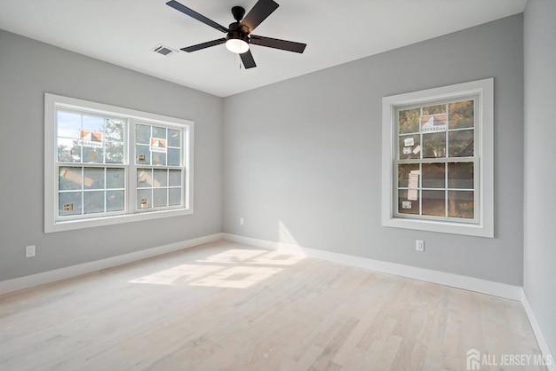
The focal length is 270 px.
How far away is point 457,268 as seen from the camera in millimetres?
3023

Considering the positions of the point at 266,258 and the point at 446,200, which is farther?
the point at 266,258

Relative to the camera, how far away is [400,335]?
2.16 meters

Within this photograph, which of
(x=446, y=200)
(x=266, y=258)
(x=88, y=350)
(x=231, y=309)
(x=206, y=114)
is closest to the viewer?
(x=88, y=350)

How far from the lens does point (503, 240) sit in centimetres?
279

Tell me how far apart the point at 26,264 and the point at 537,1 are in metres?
5.58

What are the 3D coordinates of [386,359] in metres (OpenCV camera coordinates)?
(0.77, 1.23, 1.87)

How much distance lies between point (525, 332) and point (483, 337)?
394 mm

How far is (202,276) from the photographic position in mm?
3411

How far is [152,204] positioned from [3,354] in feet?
8.86

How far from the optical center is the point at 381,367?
1790 millimetres

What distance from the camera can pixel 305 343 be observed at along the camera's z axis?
2.06 meters

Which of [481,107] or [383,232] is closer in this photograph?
[481,107]

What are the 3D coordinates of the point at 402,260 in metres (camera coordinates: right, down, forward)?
(1.58, 0.95, 3.38)

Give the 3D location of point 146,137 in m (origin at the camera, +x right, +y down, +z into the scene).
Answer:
(-2.15, -0.79, 4.35)

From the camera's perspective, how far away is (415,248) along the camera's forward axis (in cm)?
329

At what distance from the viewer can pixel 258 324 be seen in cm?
232

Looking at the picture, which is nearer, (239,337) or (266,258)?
(239,337)

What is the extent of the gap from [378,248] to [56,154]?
14.2 feet

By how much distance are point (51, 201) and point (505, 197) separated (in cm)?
518

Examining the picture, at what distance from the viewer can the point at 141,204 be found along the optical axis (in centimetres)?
428

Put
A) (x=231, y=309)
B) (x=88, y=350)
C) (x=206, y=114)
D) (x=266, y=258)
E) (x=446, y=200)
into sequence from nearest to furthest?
(x=88, y=350), (x=231, y=309), (x=446, y=200), (x=266, y=258), (x=206, y=114)

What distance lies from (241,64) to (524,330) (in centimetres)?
425
